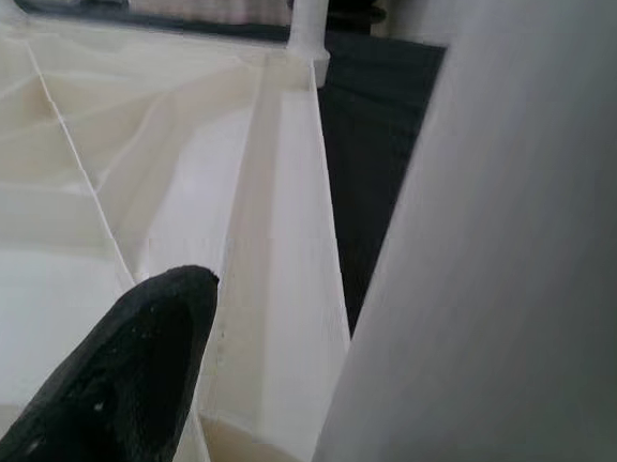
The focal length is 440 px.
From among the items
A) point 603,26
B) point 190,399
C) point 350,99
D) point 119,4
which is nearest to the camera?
point 603,26

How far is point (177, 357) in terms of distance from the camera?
0.259ft

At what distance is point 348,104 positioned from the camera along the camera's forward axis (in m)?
0.435

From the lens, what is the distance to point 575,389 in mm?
68

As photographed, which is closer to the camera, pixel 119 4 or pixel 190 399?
pixel 190 399

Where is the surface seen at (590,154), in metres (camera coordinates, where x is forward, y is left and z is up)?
(0.059, -0.040, 0.011)

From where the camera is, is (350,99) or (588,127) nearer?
(588,127)

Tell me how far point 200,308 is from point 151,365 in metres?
0.019

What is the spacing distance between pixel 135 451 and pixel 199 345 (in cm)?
2.3

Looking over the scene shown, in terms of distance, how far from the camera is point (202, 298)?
0.092m

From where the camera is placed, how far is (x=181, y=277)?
0.090 m

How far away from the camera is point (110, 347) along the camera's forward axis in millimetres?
68

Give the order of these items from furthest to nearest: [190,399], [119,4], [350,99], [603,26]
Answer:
1. [119,4]
2. [350,99]
3. [190,399]
4. [603,26]

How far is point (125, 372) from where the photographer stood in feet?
0.220

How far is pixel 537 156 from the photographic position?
0.208 feet

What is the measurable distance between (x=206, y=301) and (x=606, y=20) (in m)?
0.084

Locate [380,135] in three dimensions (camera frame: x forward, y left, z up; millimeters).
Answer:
(388, -65, 87)

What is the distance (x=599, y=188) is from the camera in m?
0.059

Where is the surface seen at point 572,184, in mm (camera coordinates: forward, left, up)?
(61, -38, 7)

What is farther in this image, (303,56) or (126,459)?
(303,56)

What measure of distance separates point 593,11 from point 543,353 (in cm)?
5.1
